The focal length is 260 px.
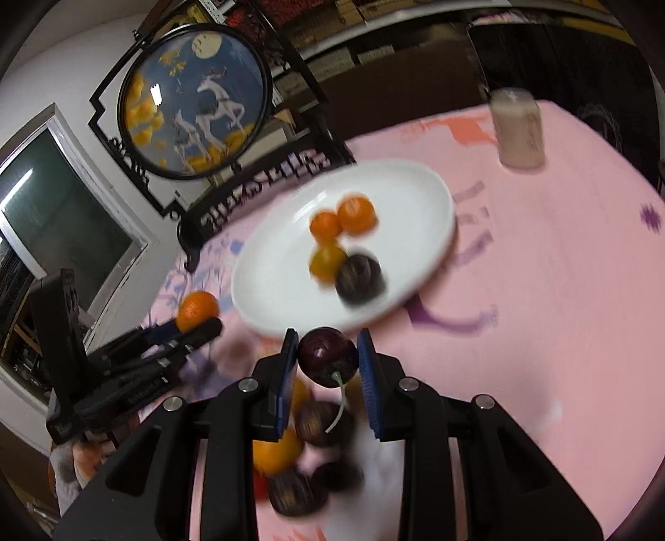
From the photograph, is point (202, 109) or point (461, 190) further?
point (202, 109)

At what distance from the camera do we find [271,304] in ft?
0.866

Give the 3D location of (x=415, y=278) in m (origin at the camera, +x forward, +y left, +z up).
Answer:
(0.168, -0.059, -0.004)

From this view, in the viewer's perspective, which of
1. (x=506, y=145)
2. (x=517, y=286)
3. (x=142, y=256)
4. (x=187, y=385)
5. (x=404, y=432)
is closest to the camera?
(x=404, y=432)

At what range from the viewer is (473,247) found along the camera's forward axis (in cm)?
19.7

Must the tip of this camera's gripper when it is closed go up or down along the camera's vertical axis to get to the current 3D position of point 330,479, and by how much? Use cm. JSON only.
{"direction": "down", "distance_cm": 8.4}

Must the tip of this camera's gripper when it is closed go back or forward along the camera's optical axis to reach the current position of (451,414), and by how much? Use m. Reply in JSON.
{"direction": "back", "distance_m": 0.063}

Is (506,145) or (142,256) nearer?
(506,145)

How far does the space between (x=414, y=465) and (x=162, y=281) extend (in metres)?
1.414

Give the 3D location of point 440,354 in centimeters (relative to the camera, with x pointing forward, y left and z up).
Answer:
(15.8, -7.7, -5.7)

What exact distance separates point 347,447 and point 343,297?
0.376 feet

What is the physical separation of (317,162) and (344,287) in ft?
1.052

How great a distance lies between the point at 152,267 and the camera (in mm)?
1111

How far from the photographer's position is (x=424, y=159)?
330 mm

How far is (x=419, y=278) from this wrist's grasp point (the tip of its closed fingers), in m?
0.079

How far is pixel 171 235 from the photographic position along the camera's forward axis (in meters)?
1.215

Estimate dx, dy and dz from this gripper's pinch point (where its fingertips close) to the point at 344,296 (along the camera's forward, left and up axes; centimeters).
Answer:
(7.3, -1.1, 1.7)

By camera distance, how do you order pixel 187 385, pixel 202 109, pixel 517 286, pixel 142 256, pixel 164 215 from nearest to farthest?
pixel 517 286 < pixel 187 385 < pixel 202 109 < pixel 164 215 < pixel 142 256

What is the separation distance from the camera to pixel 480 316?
0.159 meters

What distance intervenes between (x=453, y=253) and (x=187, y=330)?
0.752ft

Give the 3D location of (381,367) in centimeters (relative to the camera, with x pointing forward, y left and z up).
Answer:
(9.2, -2.0, -3.7)

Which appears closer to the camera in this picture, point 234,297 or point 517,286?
point 517,286

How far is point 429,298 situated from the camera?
191mm

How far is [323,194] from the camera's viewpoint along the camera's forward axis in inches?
13.85

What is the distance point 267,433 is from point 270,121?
126.8 centimetres

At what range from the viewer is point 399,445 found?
12.9 centimetres

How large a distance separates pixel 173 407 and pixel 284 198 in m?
0.441
